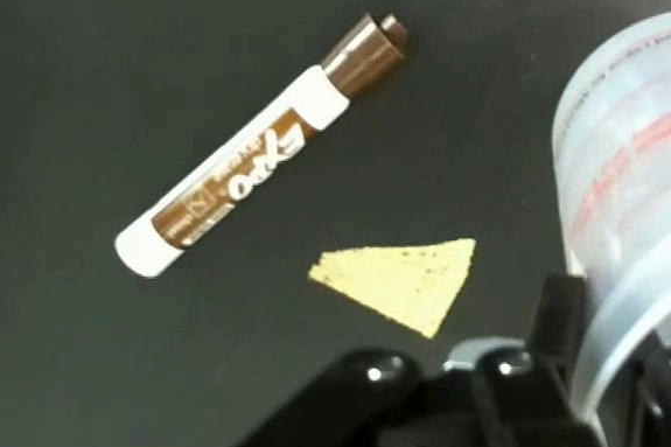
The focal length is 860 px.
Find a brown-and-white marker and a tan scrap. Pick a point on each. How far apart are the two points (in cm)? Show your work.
Brown-and-white marker: pixel (235, 162), depth ≈ 28.1 cm
Tan scrap: pixel (400, 281), depth ≈ 30.0 cm
Gap across the image ≈ 6.7 cm
Depth gap = 30.0 − 28.1 = 1.9 cm
Total distance = √(gap across the image² + depth gap²) = √(6.7² + 1.9²) = 7.0 cm
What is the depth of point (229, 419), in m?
0.322
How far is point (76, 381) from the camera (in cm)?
32.5
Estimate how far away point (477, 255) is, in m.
0.294
